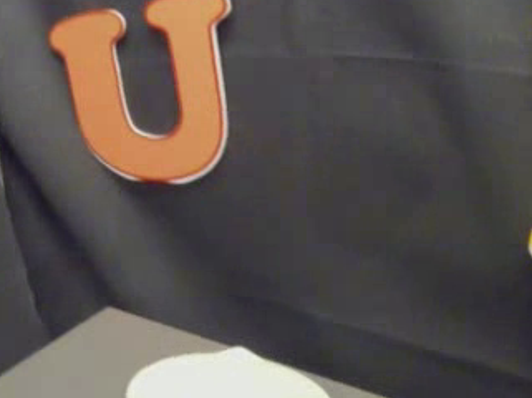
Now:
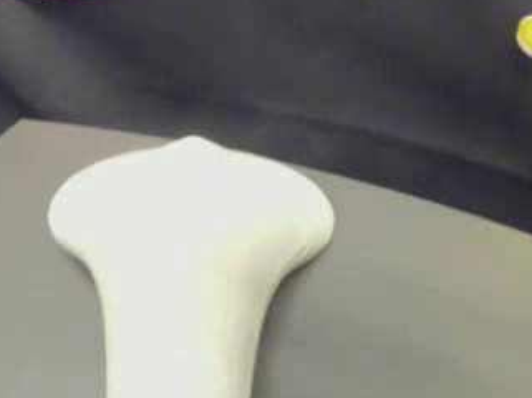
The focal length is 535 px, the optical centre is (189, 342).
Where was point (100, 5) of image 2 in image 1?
[183, 196]
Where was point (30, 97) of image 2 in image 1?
[111, 278]
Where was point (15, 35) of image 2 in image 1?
[107, 214]
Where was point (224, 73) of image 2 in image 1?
[280, 278]
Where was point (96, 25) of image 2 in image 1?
[178, 216]
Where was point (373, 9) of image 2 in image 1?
[409, 225]
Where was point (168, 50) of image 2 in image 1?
[235, 252]
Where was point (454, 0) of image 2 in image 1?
[478, 216]
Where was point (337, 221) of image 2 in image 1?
out of view
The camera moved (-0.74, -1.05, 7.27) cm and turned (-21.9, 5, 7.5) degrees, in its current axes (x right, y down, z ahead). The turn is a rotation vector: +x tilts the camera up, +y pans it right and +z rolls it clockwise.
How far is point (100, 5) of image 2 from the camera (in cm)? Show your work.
Match in image 1: (183, 196)
Lens distortion: too large to triangulate
Depth ~ 44.2 cm
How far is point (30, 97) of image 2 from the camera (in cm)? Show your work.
Match in image 1: (111, 278)
Lens distortion: too large to triangulate
Depth ~ 58.4 cm
